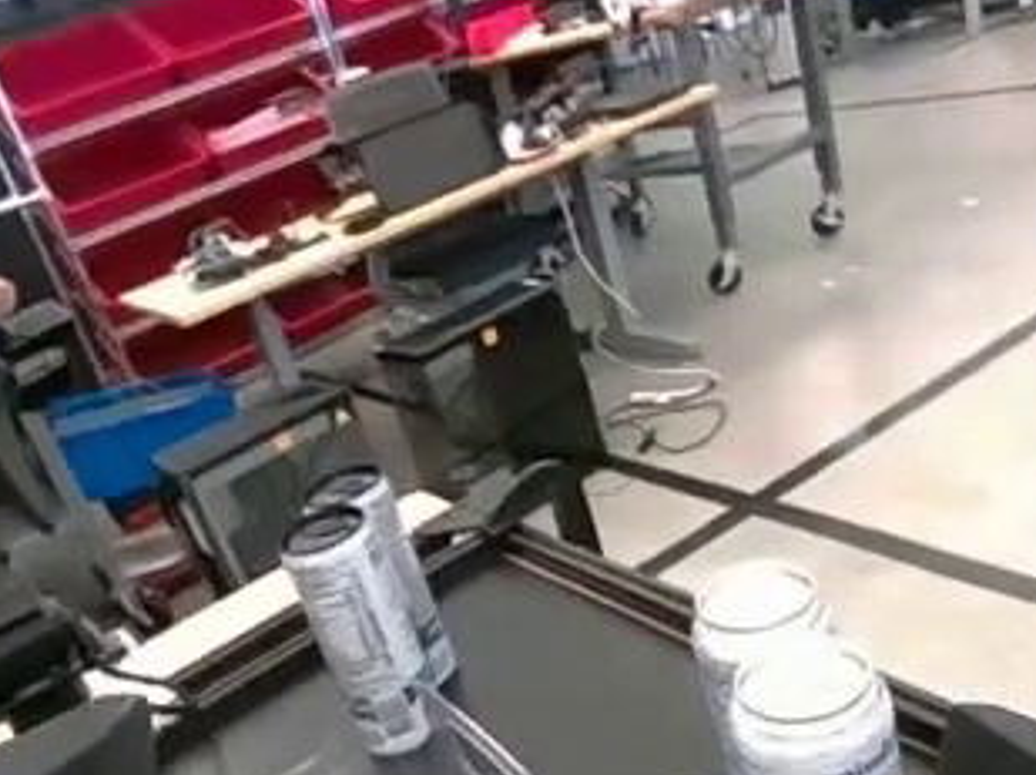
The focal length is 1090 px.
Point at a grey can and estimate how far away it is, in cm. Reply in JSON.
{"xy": [333, 555], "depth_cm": 62.1}
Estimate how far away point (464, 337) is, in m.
2.73
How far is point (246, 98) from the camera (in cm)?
377.3
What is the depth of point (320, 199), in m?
3.65
